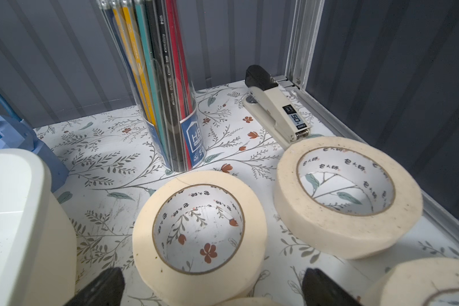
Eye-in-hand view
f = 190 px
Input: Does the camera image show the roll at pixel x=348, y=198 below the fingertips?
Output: no
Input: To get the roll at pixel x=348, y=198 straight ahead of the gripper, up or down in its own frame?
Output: down
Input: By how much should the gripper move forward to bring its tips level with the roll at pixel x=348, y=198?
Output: roughly 4.5 inches
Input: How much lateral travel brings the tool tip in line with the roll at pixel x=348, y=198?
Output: right 5.6 inches
